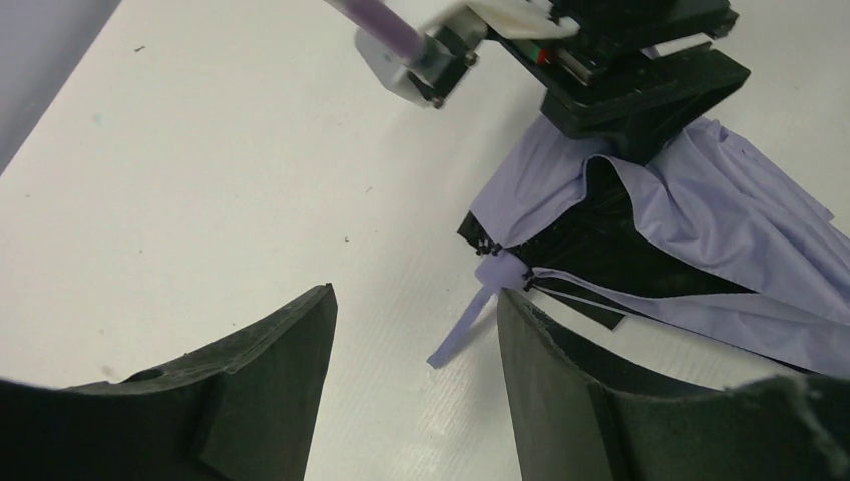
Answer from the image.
After rotating the image 360 degrees, is the thin lavender strap seen at (460, 326) on the right or left of the umbrella seen at (701, 221)?
Answer: left
If the photo is rotated 90 degrees clockwise, which ends up farther right: the thin lavender strap seen at (460, 326) or the umbrella seen at (701, 221)?
Answer: the umbrella
If the arms must not cross, with one working from the image's left and the other from its right, which object goes to the right arm, the thin lavender strap seen at (460, 326) or the umbrella seen at (701, 221)?
Answer: the umbrella
